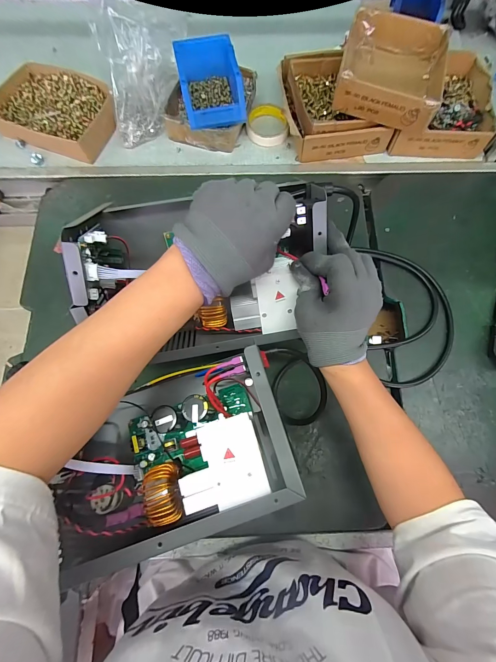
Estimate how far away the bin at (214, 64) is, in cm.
56.0
